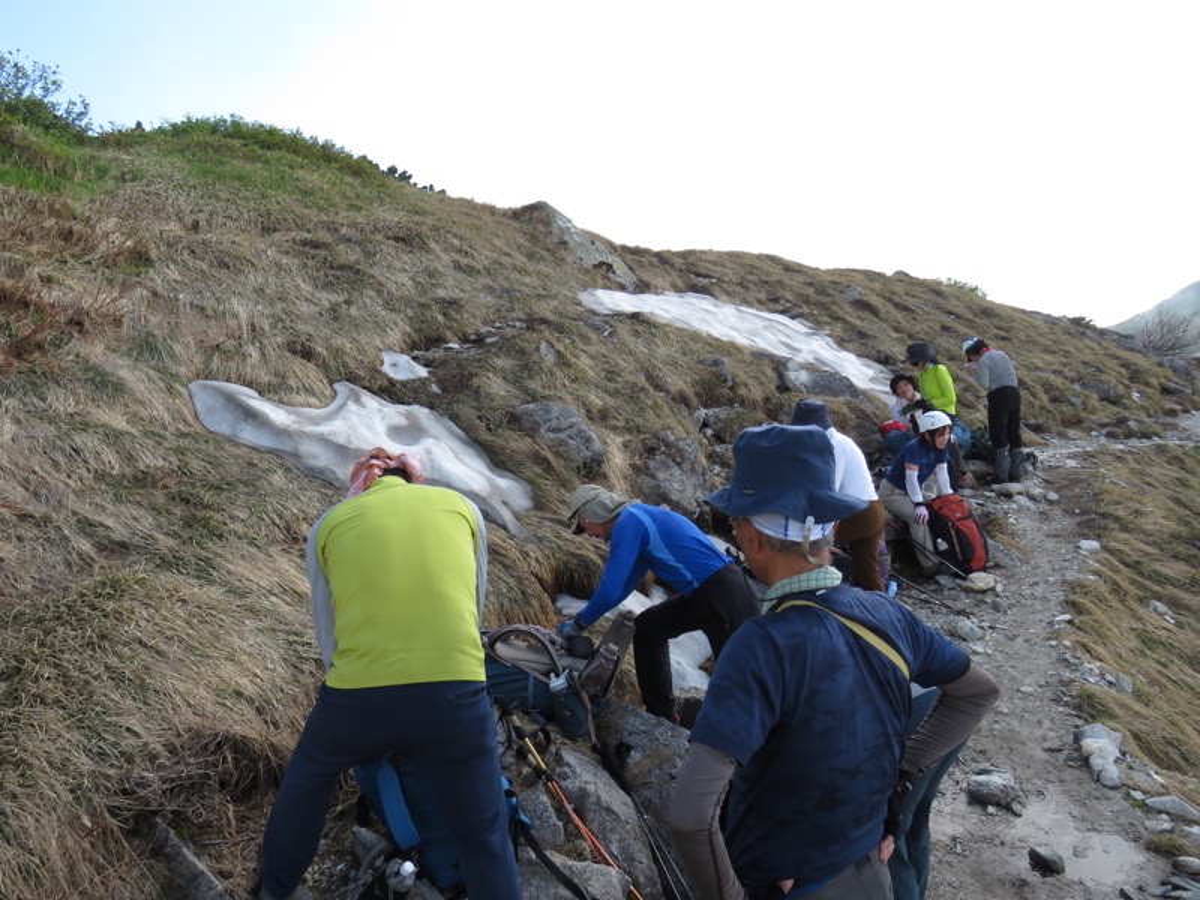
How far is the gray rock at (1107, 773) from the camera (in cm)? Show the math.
Edge pixels: (1089, 771), (1120, 771)
Real size ≈ 20.8 cm
Size in pixels = 1120 - 1089 = 31 px
Focal length ≈ 820 px
Distance from the camera = focal length * real size / size in pixels = 820 * 20.8 / 31 = 550.2 cm
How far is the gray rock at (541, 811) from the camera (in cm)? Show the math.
Edge pixels: (526, 786), (558, 849)
Real size ≈ 34.8 cm
Size in pixels = sqrt((558 - 526)^2 + (849 - 786)^2) = 71 px
Distance from the camera = focal length * real size / size in pixels = 820 * 34.8 / 71 = 401.9 cm
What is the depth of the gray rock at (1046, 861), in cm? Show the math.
Edge pixels: (1028, 861), (1064, 861)
Real size ≈ 20.6 cm
Size in pixels = 1064 - 1028 = 36 px
Distance from the camera = focal length * real size / size in pixels = 820 * 20.6 / 36 = 469.2 cm
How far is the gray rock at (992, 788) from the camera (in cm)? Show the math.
Edge pixels: (964, 788), (1018, 788)
Real size ≈ 35.0 cm
Size in pixels = 1018 - 964 = 54 px
Distance from the camera = focal length * real size / size in pixels = 820 * 35.0 / 54 = 531.5 cm
